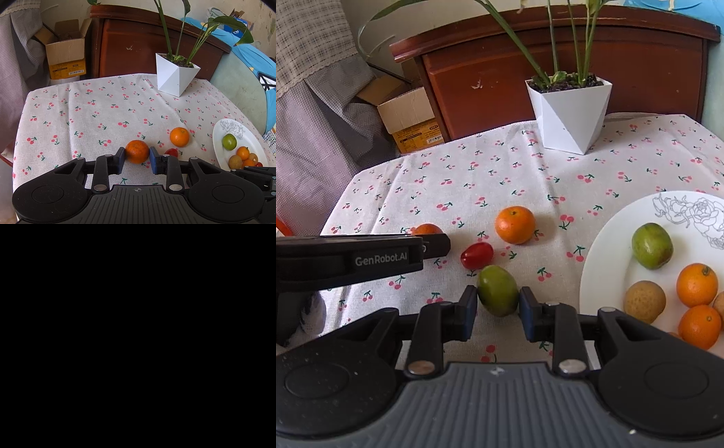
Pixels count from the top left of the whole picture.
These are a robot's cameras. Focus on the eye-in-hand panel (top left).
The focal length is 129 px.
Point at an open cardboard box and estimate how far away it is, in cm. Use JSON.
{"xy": [67, 57], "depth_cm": 31.7}
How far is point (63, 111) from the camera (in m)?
0.198
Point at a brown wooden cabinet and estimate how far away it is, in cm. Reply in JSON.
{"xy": [131, 43], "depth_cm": 25.8}
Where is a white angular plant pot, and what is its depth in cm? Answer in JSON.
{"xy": [176, 79], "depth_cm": 27.0}
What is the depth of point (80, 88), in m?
0.250
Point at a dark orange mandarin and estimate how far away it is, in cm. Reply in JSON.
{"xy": [137, 151], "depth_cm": 14.5}
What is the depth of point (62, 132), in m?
0.170
